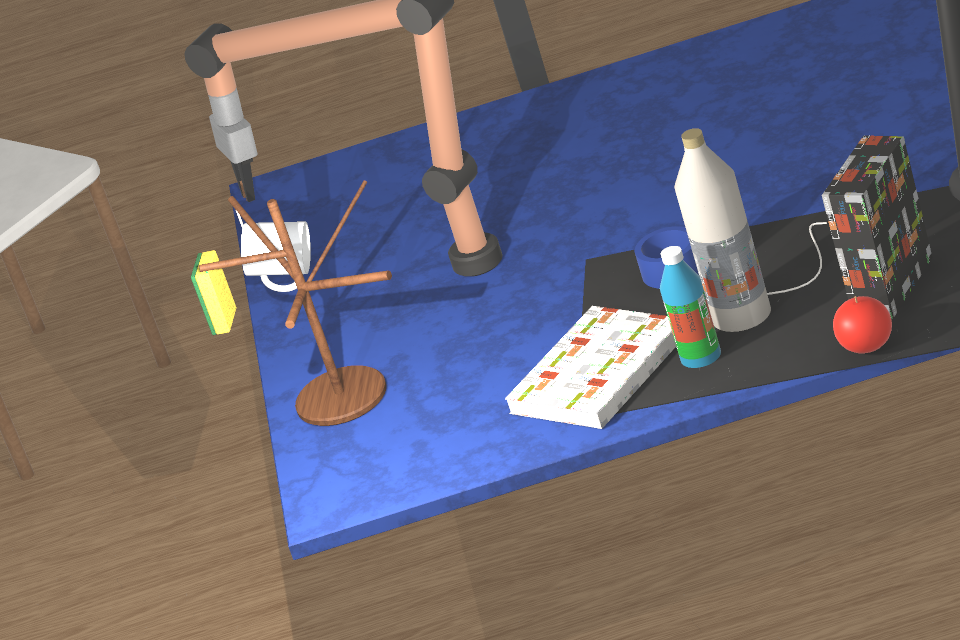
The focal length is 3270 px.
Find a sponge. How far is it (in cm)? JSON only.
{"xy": [213, 294], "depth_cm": 475.6}
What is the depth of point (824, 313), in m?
4.722
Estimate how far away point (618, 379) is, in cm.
467.4
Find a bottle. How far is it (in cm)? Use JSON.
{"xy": [688, 311], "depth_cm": 464.3}
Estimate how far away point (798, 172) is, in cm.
508.0
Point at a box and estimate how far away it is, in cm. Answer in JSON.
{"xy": [878, 222], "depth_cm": 460.2}
